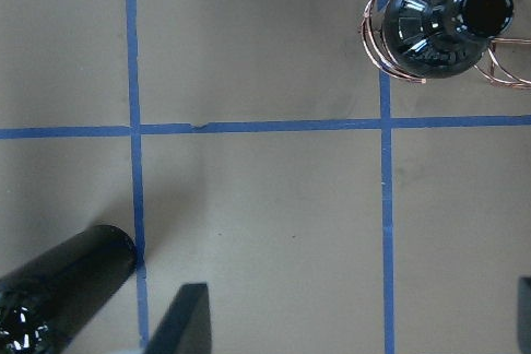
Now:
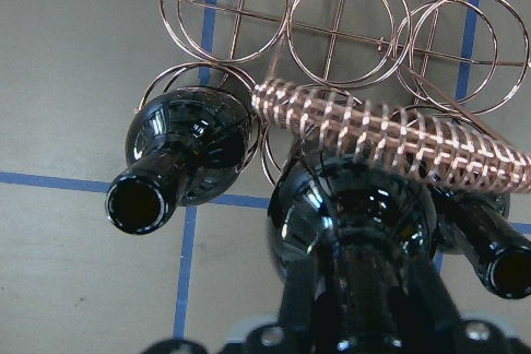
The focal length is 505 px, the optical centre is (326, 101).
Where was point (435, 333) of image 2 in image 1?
on the gripper
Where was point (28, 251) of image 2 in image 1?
[241, 196]
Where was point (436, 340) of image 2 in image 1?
on the gripper
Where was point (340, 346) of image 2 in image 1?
out of view
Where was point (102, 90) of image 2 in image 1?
[292, 34]
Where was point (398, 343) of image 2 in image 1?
out of view
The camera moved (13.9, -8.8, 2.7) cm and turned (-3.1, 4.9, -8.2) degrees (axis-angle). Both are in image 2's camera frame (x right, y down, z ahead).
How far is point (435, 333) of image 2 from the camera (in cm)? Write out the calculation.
Same point in image 1: it moves with the camera, so can't triangulate
Depth by eye ≈ 12.1 cm
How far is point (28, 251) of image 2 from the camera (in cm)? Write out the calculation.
Same point in image 1: (241, 196)
Lens distortion: small
With the camera's turn undone = (241, 196) rotated by (3.1, -4.9, 8.2) degrees = (186, 153)
Shift in x = 186 - 28 = 158 px
Pixels from centre = 186 - 326 = -140 px
Depth = (focal length · move right - pixels from centre · move ahead) / shift = (505 · 13.9 - (-140) · 2.7) / 158 = (7019.5 - (-378)) / 158 = 7397.5 / 158 = 46.8 cm
